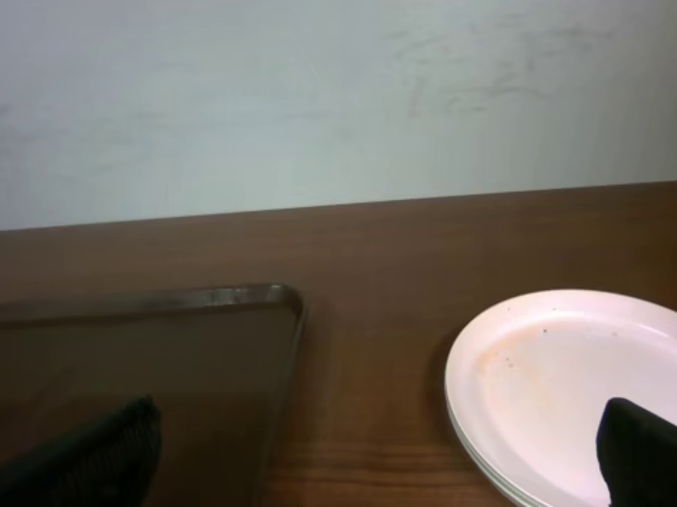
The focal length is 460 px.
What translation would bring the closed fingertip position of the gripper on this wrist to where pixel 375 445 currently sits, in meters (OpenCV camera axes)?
(0.016, 0.086, 0.192)

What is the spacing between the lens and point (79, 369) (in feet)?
1.32

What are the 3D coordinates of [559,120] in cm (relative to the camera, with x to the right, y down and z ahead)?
(27.1, -16.3, 53.6)

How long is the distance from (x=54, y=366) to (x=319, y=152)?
0.37 meters

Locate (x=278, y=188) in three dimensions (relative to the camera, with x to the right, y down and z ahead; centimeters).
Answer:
(-7.9, -8.9, 63.2)

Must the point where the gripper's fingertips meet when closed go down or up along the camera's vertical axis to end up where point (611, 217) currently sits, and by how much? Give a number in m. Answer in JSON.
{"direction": "up", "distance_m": 0.075}

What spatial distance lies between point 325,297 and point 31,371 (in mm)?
257

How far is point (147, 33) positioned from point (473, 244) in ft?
1.48

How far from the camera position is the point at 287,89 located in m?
0.56

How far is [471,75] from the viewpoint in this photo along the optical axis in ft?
1.72

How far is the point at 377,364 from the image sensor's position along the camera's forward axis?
13.78 inches

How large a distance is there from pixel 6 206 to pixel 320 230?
1.577 ft

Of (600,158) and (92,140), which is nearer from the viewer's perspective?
(600,158)

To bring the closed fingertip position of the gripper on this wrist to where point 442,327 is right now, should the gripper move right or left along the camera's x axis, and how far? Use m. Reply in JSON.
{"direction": "right", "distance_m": 0.079}

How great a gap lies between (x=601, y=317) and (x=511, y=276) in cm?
10.3

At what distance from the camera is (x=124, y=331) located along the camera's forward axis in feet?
1.44

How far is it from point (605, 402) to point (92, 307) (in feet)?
1.54

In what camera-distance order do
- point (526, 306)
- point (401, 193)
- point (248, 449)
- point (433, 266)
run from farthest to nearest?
point (401, 193), point (433, 266), point (526, 306), point (248, 449)

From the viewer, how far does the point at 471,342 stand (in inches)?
12.61

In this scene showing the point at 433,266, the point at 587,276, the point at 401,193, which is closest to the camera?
the point at 587,276

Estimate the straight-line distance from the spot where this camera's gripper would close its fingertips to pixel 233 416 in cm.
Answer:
26.0

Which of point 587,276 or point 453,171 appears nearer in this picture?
point 587,276

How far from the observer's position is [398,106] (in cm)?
55.6

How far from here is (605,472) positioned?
0.09 m

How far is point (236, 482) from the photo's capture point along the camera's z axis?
0.28 meters

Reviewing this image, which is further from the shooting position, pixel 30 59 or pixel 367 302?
pixel 30 59

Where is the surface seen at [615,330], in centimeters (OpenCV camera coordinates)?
(20.4, 5.7, 31.9)
